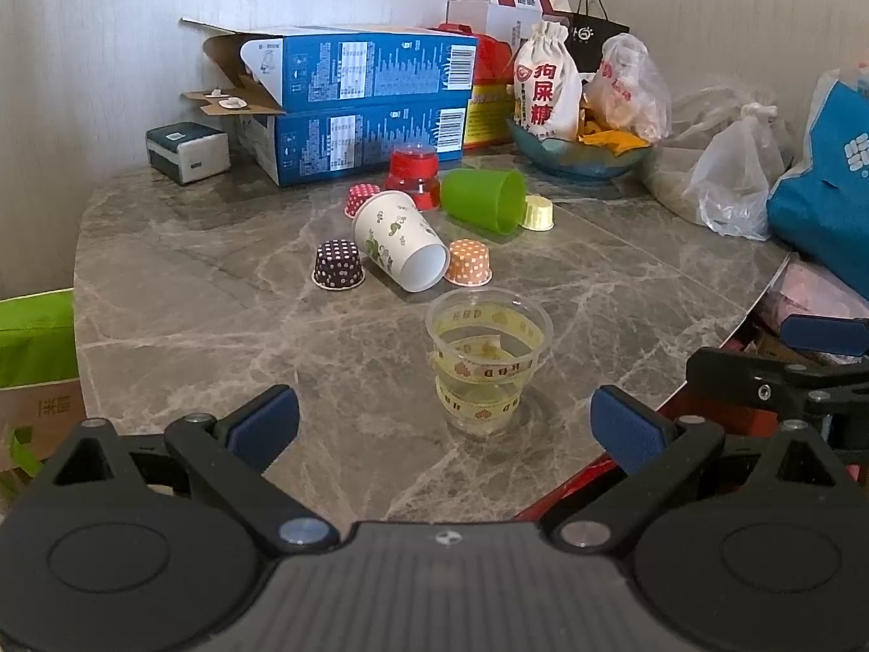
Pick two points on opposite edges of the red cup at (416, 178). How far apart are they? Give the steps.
Physical size ≈ 6.1 cm
Edges: (387, 178), (437, 178)
Size in pixels = 437 − 387 = 50 px
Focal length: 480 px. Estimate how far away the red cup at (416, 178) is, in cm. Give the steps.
Distance = focal length × physical size / size in pixels = 480 × 6.1 / 50 = 58.6 cm
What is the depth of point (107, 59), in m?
0.555
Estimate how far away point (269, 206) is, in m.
0.563
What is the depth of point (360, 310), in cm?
40.4
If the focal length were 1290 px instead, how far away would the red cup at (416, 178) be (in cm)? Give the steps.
Distance = focal length × physical size / size in pixels = 1290 × 6.1 / 50 = 157.4 cm
